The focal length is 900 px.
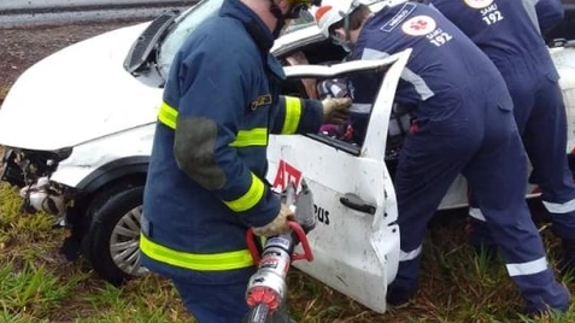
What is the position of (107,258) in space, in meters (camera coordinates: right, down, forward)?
(-0.90, 0.49, 4.50)

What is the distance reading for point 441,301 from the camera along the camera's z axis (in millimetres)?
4317

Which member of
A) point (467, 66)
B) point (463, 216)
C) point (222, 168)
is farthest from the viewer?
point (463, 216)

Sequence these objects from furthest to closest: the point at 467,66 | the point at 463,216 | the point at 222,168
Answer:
the point at 463,216, the point at 467,66, the point at 222,168

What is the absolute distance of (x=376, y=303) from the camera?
3714 millimetres

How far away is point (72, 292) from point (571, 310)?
2432mm

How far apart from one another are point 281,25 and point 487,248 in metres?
2.02

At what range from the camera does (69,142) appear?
440cm

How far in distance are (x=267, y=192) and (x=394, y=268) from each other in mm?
880

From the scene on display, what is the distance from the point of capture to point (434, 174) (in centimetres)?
391

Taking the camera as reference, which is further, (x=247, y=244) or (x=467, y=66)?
(x=467, y=66)

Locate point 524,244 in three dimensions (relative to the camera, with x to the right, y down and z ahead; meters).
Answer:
(1.06, 0.37, 4.02)

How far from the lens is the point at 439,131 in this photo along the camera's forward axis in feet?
12.5

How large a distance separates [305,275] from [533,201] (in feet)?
4.22

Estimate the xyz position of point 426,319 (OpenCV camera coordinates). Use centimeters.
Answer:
(64, 74, 417)

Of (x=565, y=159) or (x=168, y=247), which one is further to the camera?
(x=565, y=159)

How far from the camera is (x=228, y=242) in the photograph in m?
3.14

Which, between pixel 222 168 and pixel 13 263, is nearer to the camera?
pixel 222 168

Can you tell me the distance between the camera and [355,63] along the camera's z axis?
12.2ft

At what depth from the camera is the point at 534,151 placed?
4.31 meters

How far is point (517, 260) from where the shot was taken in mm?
4040

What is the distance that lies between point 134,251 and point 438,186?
159 centimetres

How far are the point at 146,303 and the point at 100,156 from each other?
75 cm
